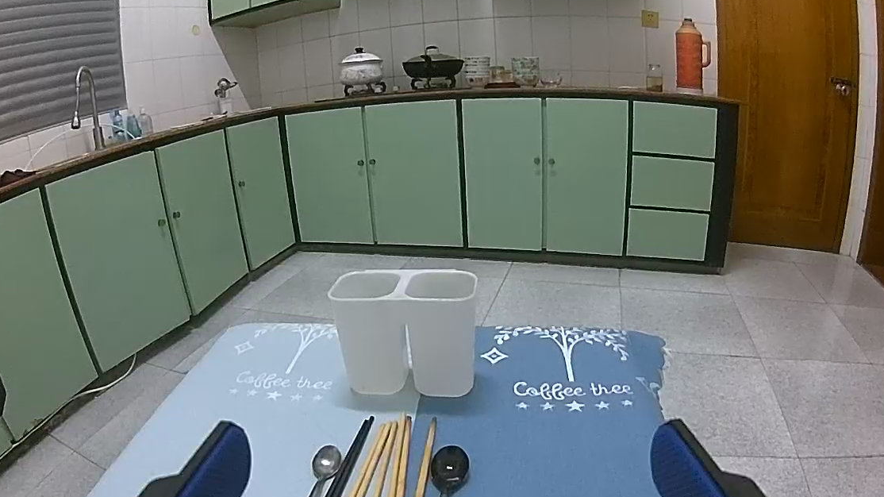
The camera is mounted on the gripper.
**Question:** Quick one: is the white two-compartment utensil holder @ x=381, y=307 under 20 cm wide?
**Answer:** yes

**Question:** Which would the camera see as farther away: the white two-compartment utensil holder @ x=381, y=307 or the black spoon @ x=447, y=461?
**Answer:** white two-compartment utensil holder

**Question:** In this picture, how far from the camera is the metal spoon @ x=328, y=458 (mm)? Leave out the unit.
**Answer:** 436

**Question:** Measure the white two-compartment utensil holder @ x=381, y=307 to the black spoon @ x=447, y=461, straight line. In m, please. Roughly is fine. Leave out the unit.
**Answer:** 0.17

